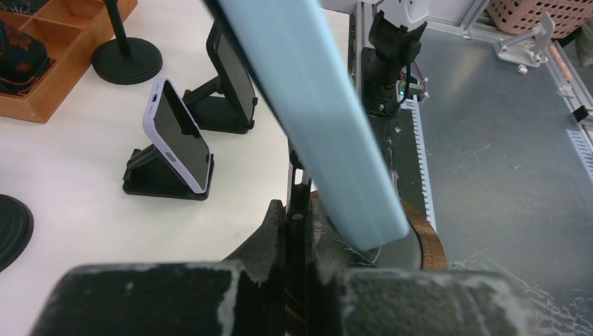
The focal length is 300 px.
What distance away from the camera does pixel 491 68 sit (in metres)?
0.721

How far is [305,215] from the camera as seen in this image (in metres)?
0.117

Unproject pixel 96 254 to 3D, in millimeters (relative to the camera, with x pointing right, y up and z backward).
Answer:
(-249, -104, -364)

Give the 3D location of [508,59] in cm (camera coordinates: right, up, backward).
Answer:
(51.4, 27.3, -74.4)

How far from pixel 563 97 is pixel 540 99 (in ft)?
0.233

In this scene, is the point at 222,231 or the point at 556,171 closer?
the point at 222,231

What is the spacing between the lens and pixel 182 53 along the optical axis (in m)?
0.575

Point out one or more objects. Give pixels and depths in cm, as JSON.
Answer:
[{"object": "phone", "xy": [315, 119], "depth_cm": 4.7}]

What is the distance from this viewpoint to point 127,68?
0.512 metres

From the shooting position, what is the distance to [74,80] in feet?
1.608

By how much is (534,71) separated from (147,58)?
0.881 m

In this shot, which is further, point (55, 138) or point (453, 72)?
point (453, 72)

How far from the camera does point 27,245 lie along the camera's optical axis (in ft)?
1.173

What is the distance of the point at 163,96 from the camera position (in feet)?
1.022

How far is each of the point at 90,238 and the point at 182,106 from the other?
20.2 centimetres

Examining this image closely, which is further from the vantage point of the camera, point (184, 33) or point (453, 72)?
point (453, 72)

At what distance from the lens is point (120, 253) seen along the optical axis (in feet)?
1.211

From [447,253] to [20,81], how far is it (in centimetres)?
65.5
